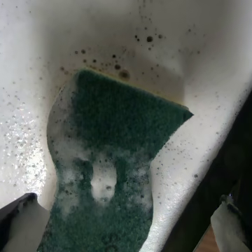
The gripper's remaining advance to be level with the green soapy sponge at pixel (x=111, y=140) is 4.0 centimetres.
